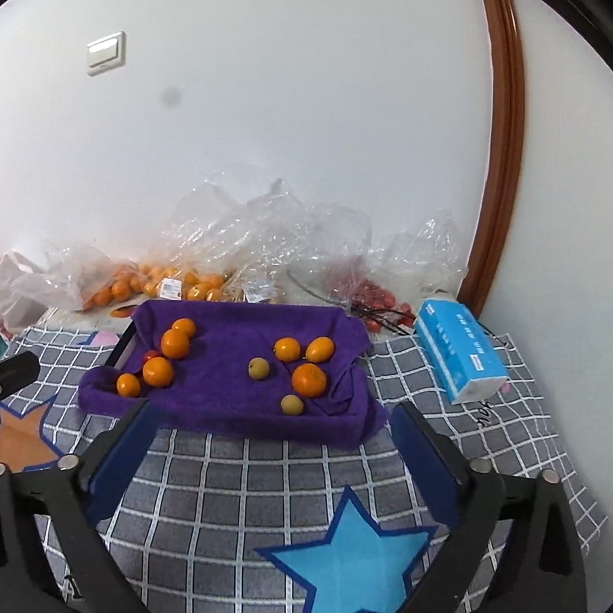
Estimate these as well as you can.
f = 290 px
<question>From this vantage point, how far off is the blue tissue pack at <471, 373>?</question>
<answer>Around 292 millimetres.</answer>
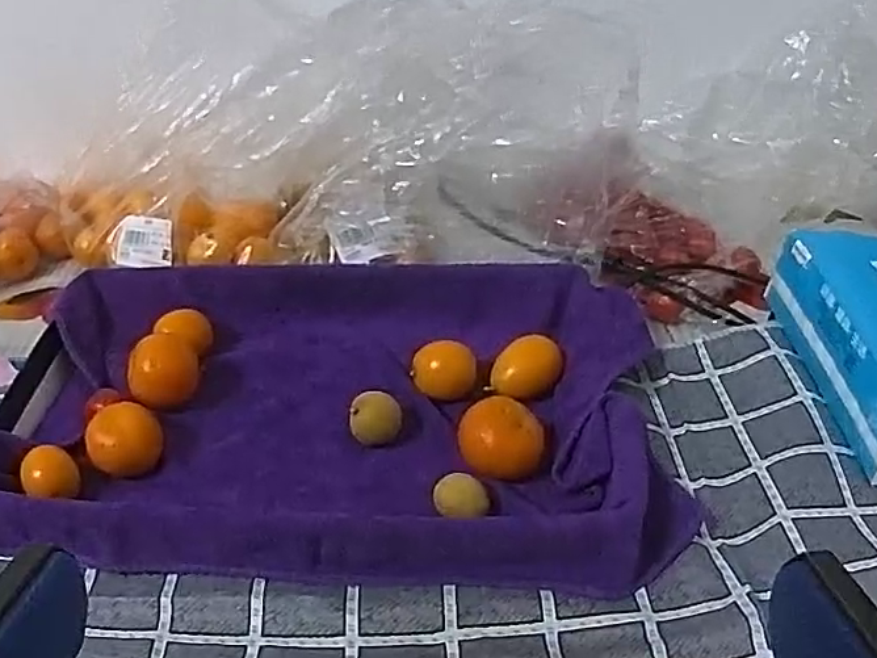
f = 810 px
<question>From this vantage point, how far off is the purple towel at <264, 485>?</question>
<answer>Around 393 millimetres.</answer>
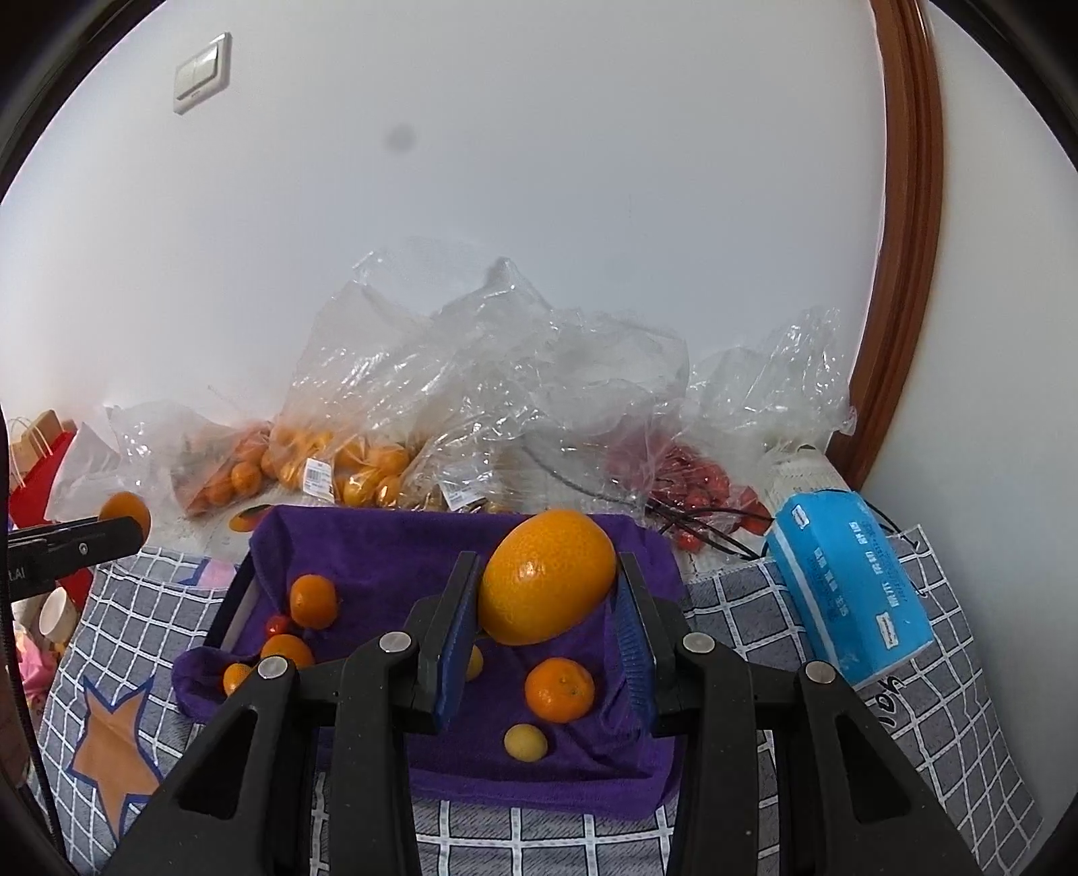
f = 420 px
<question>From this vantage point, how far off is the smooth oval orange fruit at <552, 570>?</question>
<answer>Around 100 millimetres.</answer>
